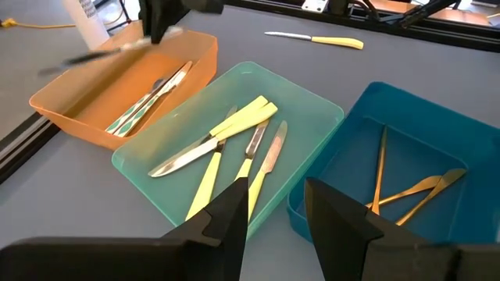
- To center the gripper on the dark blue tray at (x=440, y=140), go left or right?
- Right
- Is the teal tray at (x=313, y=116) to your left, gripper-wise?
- No
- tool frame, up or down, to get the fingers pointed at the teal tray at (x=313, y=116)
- Down
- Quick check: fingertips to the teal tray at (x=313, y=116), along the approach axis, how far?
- 29.3 cm
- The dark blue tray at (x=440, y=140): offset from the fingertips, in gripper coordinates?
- Right 26.6 cm / down 6.8 cm / forward 25.2 cm
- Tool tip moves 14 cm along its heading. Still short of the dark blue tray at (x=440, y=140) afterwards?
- Yes
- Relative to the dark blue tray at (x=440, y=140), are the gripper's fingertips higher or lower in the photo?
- Lower
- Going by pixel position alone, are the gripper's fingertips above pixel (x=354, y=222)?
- Yes
